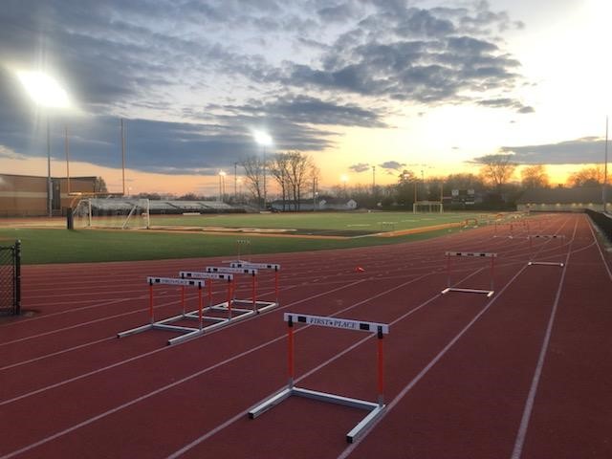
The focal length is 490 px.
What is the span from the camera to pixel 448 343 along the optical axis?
7.55 m

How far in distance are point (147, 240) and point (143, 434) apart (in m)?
24.2

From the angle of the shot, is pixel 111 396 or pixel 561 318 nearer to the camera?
pixel 111 396

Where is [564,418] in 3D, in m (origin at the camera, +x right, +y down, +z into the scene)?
(2.63, 1.92, 5.00)

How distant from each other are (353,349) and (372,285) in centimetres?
557

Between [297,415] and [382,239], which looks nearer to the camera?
[297,415]

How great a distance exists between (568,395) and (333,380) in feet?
8.83

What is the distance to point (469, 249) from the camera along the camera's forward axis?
2330cm

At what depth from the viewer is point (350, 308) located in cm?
1002

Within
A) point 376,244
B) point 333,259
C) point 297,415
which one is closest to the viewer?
point 297,415

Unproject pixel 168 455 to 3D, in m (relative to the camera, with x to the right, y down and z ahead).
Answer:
(-1.18, 1.94, 4.22)

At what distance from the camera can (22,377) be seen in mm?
6168

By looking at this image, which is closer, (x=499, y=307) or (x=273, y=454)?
(x=273, y=454)

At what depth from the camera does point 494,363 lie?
6637mm

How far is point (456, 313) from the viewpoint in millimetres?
9695

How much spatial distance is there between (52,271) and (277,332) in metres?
10.3

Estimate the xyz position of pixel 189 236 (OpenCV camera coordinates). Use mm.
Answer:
(-7235, 447, 30547)

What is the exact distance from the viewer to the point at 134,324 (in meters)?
8.79

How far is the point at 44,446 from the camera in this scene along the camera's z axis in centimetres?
442

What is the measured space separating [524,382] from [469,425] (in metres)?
1.61

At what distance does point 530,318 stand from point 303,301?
4.52m

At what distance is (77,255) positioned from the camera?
64.4ft

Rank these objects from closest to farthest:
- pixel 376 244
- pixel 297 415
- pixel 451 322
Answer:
pixel 297 415
pixel 451 322
pixel 376 244
